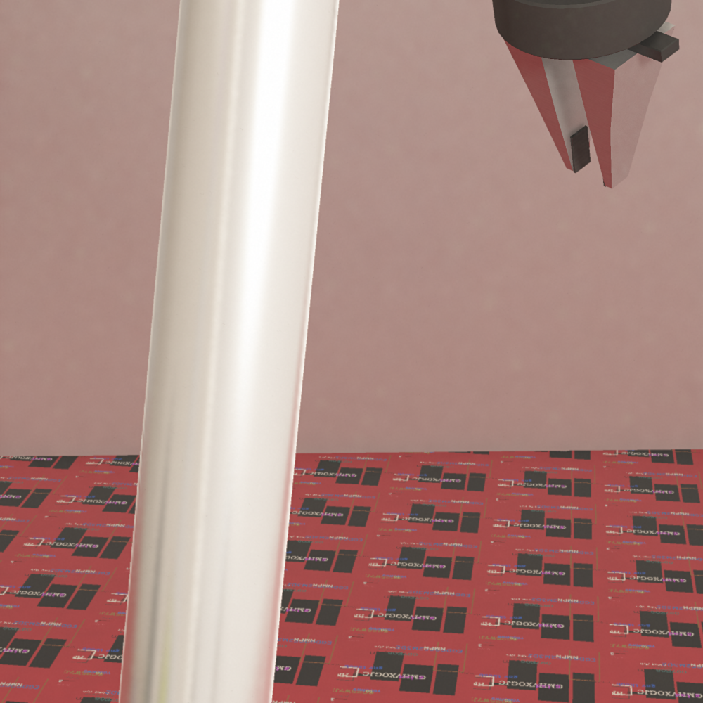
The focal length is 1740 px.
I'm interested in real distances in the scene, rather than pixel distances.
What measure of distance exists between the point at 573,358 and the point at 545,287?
166mm

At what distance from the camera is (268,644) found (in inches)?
18.74

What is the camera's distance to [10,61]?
337.2 cm

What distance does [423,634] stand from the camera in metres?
2.839

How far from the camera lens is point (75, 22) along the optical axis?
11.012 ft

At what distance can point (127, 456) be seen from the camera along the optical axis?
3612mm

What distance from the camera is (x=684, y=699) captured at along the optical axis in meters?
2.636

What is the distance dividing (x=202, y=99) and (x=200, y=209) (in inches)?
1.13

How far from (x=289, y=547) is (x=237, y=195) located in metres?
2.746

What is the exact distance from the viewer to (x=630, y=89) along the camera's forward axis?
0.752 meters

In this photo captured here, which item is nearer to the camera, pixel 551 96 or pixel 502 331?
pixel 551 96

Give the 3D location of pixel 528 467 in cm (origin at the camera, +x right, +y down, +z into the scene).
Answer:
(36.2, 23.7, 357.3)

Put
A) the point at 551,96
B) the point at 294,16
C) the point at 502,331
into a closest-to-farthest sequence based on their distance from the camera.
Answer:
the point at 294,16 → the point at 551,96 → the point at 502,331

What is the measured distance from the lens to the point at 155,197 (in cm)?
346.5

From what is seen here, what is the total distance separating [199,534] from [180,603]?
0.76 inches

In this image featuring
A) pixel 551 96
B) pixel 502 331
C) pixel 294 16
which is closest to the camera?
pixel 294 16

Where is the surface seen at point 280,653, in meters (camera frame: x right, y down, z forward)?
(-0.113, 0.480, 2.770)

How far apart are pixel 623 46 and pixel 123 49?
9.019ft

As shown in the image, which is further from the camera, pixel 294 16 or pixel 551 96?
pixel 551 96

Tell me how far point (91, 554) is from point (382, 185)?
939mm

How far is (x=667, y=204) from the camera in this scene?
352.4 centimetres

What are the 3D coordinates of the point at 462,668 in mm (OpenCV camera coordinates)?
(173, 495, 2728)
